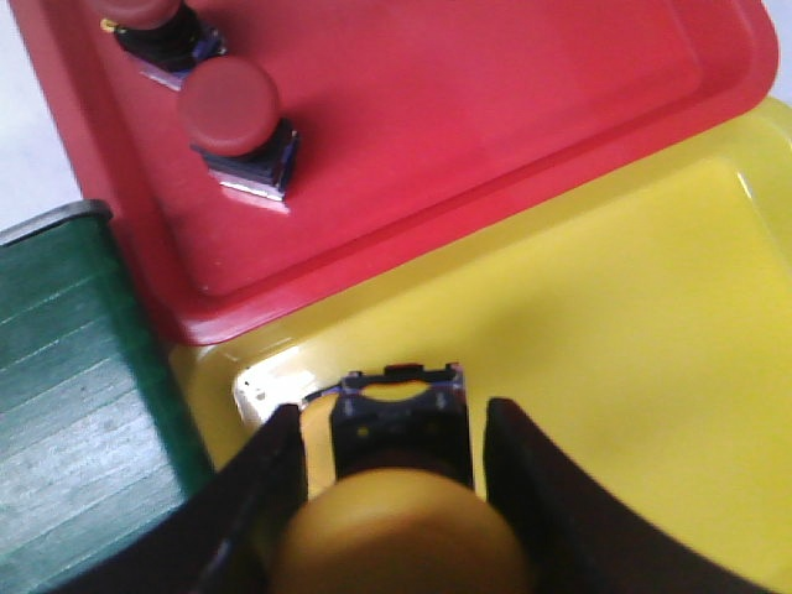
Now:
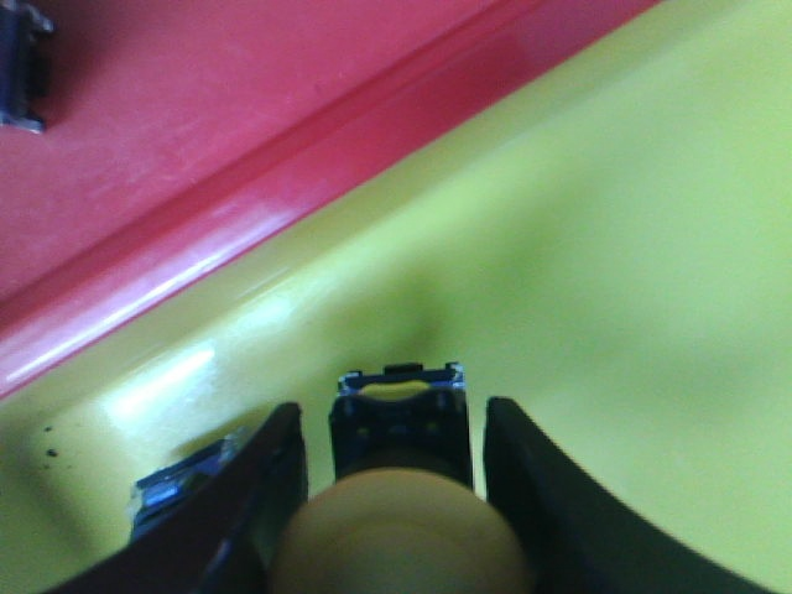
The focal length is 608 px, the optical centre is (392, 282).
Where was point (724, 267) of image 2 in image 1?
[653, 320]
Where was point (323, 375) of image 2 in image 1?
[417, 353]
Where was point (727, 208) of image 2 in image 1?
[654, 286]
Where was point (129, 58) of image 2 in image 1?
[337, 168]
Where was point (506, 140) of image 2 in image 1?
[533, 234]
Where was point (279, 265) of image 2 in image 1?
[403, 284]
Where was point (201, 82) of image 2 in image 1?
[373, 184]
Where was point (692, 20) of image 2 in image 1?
[635, 185]
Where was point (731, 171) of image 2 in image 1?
[657, 266]
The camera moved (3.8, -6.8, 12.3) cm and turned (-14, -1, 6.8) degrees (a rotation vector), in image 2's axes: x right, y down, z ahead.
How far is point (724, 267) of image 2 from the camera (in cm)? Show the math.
Same point in image 1: (653, 320)
Lens distortion: small
Corrected for the turn = (653, 320) rotated by (14, 1, -6.8) degrees = (665, 137)
Disparity in y = 137 − 267 = -130 px
Pixels from centre = 137 − 282 = -145 px
Depth = (focal length × move down − pixels from centre × move ahead) / disparity = (608 × (-6.8) − (-145) × 12.3) / (-130) = (-4134.4 − (-1783.5)) / (-130) = -2350.9 / (-130) = 18.1 cm
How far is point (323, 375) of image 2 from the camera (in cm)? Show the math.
Same point in image 1: (417, 353)
Lens distortion: small
Corrected for the turn = (417, 353) rotated by (14, 1, -6.8) degrees = (427, 200)
Disparity in y = 200 − 375 = -175 px
Pixels from centre = 200 − 282 = -82 px
Depth = (focal length × move down − pixels from centre × move ahead) / disparity = (608 × (-6.8) − (-82) × 12.3) / (-175) = (-4134.4 − (-1008.6)) / (-175) = -3125.8 / (-175) = 17.9 cm
